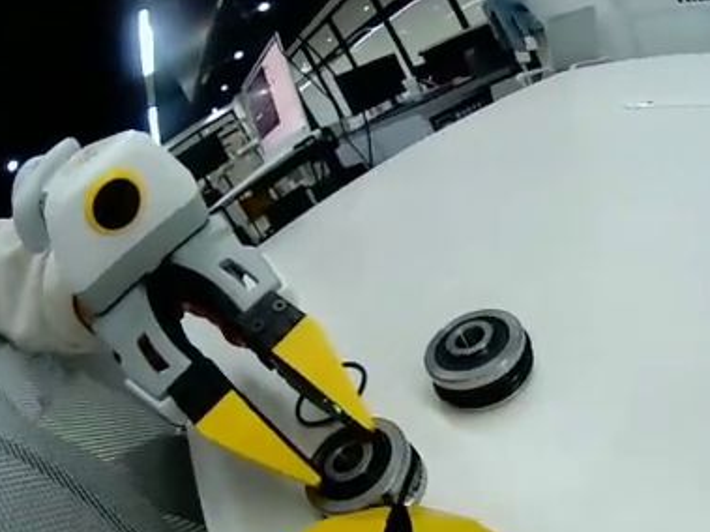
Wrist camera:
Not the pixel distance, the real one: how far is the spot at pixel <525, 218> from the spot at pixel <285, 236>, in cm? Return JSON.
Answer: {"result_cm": 42}
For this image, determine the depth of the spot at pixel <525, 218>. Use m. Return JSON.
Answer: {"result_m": 0.26}
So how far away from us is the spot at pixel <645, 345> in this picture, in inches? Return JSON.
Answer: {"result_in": 5}
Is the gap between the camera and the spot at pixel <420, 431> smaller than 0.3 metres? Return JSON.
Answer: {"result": true}
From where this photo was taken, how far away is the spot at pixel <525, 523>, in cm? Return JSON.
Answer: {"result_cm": 9}
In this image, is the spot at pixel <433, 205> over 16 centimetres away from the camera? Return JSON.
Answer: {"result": true}
